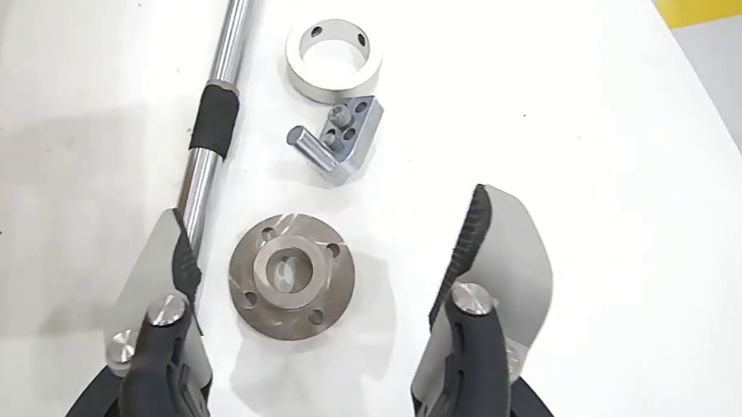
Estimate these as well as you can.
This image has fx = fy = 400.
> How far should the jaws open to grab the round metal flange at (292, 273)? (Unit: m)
0.055 m
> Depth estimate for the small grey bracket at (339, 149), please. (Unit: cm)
18.2 cm
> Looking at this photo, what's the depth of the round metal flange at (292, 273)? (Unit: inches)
6.8 in
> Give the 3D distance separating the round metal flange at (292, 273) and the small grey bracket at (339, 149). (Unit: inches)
2.3 in
